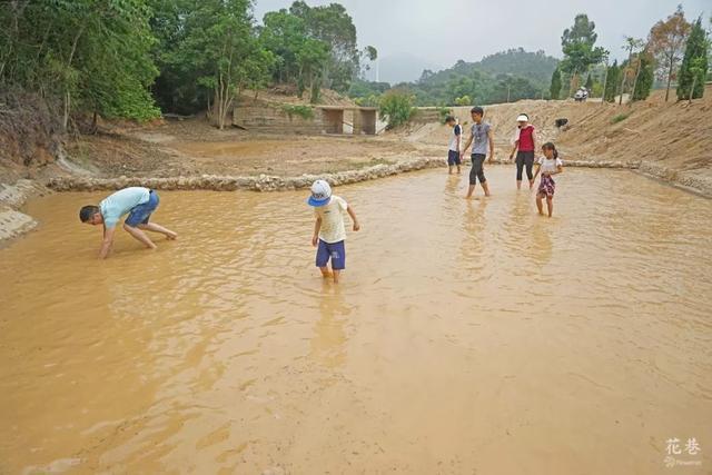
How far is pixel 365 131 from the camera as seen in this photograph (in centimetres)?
4047

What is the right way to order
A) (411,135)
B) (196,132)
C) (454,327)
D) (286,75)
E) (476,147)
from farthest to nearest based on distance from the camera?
(286,75) → (411,135) → (196,132) → (476,147) → (454,327)

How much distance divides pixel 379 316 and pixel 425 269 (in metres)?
1.37

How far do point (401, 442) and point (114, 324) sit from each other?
294 centimetres

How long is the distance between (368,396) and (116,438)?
62.4 inches

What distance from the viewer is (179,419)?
113 inches

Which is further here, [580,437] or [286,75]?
[286,75]

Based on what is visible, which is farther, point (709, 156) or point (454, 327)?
point (709, 156)

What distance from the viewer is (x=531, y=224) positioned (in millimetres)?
7535

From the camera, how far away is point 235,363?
3525 millimetres

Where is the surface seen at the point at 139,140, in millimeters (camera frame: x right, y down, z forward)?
(-9866, -4413, 20547)

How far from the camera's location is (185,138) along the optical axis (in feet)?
88.5

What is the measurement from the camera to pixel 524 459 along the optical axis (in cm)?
254

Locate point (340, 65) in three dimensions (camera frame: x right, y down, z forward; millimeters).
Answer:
(-2295, -26354, 68875)

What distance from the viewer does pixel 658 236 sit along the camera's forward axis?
6898mm

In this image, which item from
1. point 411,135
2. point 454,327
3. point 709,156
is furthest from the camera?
point 411,135

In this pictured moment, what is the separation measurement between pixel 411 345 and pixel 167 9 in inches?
1296

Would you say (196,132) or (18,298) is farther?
(196,132)

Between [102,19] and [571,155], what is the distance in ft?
58.8

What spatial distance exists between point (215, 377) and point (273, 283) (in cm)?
188

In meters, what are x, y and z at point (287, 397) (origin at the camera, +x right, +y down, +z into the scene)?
(-0.47, 1.11, 3.11)

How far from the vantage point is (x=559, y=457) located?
8.34ft

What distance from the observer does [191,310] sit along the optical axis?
4.43 m
